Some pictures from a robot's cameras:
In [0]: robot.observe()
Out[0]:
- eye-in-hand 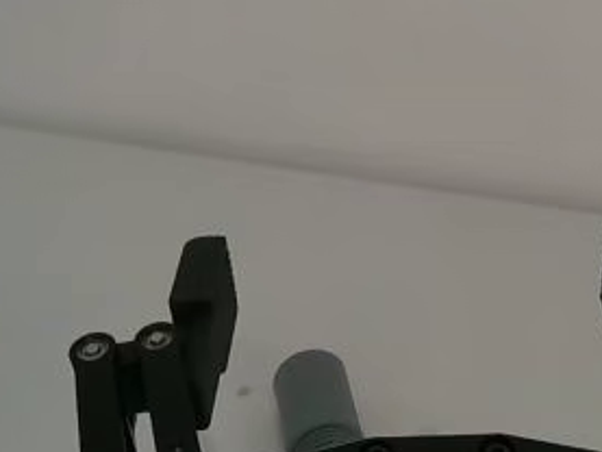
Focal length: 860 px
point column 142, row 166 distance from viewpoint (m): 0.497
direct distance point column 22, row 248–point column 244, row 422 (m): 0.159
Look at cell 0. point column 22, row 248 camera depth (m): 0.435
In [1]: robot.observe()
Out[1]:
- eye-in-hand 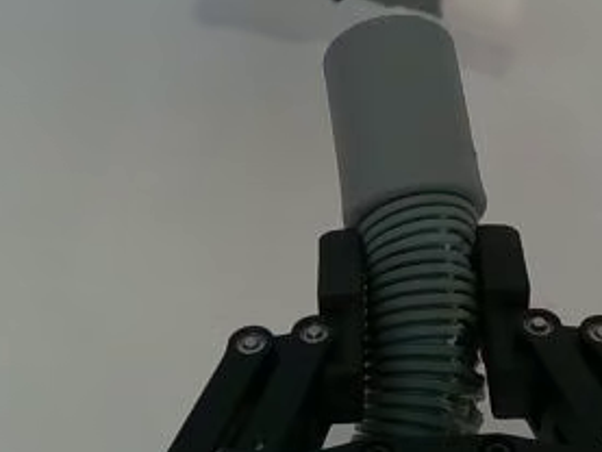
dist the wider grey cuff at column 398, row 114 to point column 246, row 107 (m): 0.187
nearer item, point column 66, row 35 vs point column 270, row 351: point column 270, row 351
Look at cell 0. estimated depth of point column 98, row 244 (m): 0.437
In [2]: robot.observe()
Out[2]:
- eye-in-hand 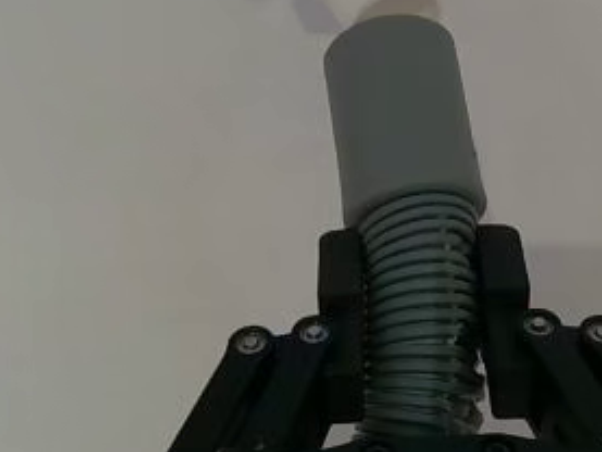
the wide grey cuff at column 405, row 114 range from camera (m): 0.170
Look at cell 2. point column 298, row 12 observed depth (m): 0.348
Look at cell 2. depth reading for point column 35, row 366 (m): 0.273
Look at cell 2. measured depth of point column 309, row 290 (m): 0.277
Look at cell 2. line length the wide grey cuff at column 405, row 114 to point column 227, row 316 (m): 0.125
